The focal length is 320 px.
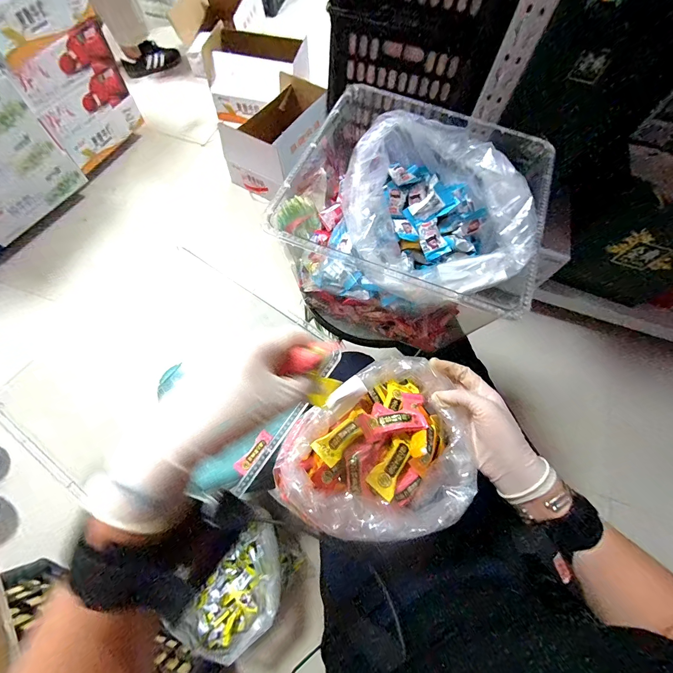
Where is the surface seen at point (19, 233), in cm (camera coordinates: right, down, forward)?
(-96.2, -31.3, 95.6)

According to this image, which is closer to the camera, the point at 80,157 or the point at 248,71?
the point at 80,157

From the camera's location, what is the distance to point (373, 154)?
0.359 metres

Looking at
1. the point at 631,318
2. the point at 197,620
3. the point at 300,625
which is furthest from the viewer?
the point at 631,318

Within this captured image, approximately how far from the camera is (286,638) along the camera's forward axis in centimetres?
66.1

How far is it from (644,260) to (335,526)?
96.7cm

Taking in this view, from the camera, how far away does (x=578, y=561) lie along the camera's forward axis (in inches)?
12.18

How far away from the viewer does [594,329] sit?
37.84 inches

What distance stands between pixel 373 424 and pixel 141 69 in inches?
72.08

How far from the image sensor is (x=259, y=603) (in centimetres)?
59.4

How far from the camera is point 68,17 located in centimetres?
86.9

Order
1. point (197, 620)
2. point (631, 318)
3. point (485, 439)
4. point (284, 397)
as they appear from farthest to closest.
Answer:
point (631, 318)
point (197, 620)
point (485, 439)
point (284, 397)

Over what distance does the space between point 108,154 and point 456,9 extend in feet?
3.742

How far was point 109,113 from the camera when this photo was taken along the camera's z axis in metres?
1.053

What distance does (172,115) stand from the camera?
1.329 meters

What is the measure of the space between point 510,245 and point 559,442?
99.8 centimetres

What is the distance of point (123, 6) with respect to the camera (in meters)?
1.183

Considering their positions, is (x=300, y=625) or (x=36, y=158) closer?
(x=300, y=625)

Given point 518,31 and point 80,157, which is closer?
point 518,31

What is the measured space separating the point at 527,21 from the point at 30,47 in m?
1.182

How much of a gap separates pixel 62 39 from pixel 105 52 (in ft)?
0.390

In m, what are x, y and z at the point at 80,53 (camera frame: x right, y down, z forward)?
(-0.750, -0.828, 0.922)

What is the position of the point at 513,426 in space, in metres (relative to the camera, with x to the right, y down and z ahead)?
(0.185, 0.094, 0.330)
